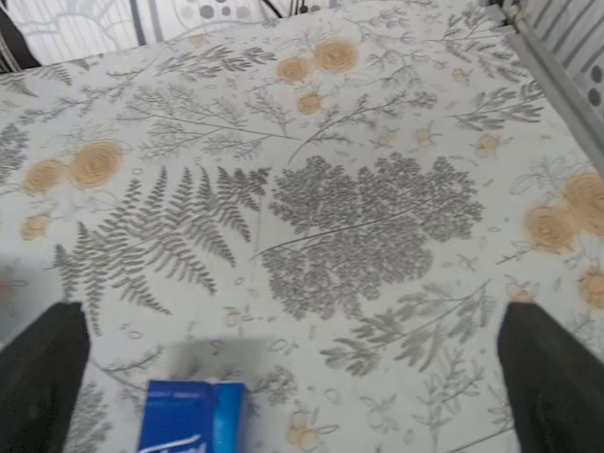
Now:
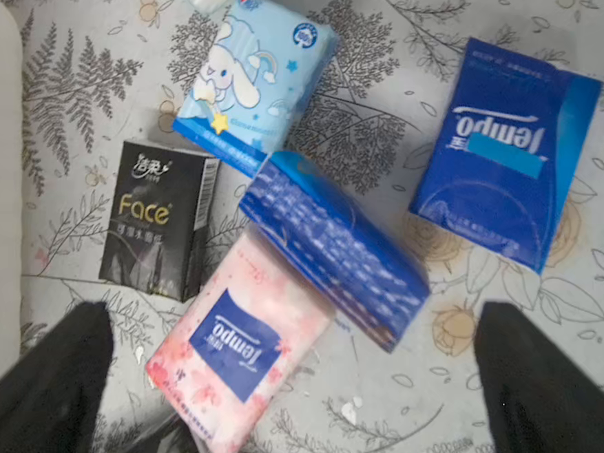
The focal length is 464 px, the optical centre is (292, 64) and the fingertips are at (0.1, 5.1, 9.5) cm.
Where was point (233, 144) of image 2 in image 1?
out of view
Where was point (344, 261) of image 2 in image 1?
out of view
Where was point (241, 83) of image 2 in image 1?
out of view
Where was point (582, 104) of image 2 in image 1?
[231, 409]
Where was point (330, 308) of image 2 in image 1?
out of view
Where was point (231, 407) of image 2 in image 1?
out of view
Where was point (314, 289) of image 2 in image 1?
out of view
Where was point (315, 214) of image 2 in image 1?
out of view
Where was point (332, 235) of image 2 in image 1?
out of view
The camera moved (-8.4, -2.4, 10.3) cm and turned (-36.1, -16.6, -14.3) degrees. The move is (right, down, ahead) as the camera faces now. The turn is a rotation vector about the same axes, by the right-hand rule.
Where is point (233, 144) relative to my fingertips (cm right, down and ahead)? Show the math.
In image 1: out of view, so can't triangulate
Depth ≈ 20.9 cm
Right of the camera ≈ -2.7 cm
Down from the camera ≈ 3.4 cm
Offset = (right, down, depth) - fingertips = (-2.7, 3.4, 20.9) - (0.1, 5.1, 9.5) = (-2.8, -1.7, 11.4) cm
Between the fingers? no
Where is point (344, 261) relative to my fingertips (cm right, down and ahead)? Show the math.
In image 1: out of view, so can't triangulate
Depth ≈ 16.9 cm
Right of the camera ≈ 1.9 cm
Down from the camera ≈ 6.7 cm
Offset = (right, down, depth) - fingertips = (1.9, 6.7, 16.9) - (0.1, 5.1, 9.5) = (1.8, 1.6, 7.4) cm
Between the fingers? no
